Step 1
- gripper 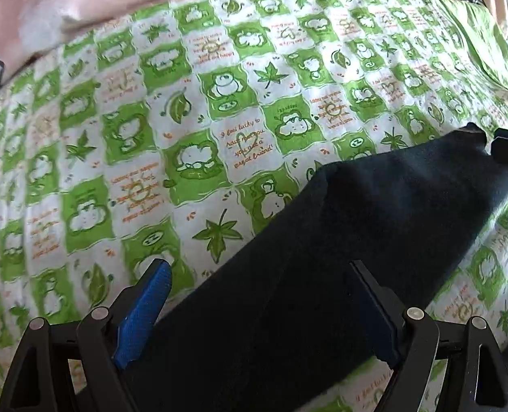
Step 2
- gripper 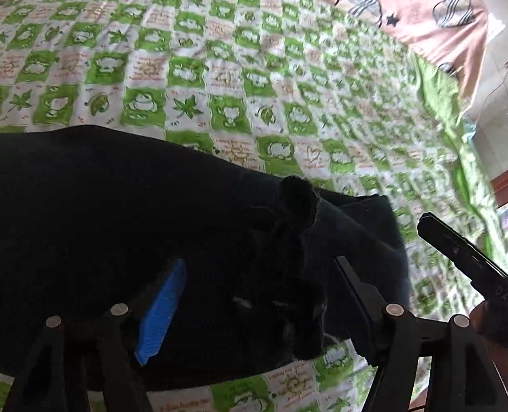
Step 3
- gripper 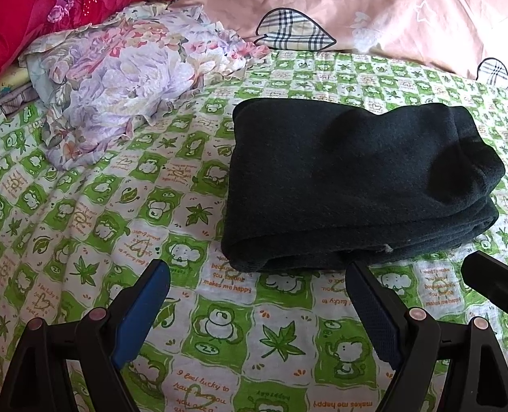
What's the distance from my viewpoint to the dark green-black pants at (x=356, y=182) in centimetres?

I'd estimate 16.2 cm.

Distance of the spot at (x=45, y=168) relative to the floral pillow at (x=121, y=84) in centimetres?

16.2 cm

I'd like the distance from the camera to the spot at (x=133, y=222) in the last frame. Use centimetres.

It's about 20.8 cm away.

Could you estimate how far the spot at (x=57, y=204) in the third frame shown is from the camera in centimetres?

It's 21.7 cm away.

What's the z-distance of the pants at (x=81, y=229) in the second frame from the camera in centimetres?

About 11.0 cm.

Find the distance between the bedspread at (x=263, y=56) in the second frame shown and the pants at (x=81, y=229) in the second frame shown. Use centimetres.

Straight line: 28.6 cm.

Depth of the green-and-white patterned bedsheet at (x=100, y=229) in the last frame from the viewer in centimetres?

Depth: 19.6 cm.

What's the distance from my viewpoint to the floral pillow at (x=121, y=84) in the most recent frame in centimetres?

29.5 cm or so.

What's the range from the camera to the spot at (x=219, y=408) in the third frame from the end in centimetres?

That's 9.3 cm.

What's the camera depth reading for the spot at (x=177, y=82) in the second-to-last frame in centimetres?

It's about 20.6 cm away.

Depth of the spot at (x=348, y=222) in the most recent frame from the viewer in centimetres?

It's 13.7 cm away.

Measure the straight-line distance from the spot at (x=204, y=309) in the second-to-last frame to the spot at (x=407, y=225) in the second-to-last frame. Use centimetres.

My estimate is 26.0 cm.

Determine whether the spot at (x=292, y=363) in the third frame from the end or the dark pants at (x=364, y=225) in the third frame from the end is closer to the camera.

The spot at (x=292, y=363) in the third frame from the end is closer to the camera.

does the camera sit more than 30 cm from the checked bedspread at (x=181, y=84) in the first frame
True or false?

false

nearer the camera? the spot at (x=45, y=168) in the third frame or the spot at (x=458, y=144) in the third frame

The spot at (x=458, y=144) in the third frame, by the look of it.

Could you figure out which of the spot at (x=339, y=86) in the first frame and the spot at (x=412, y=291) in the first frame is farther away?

The spot at (x=339, y=86) in the first frame, I'd say.

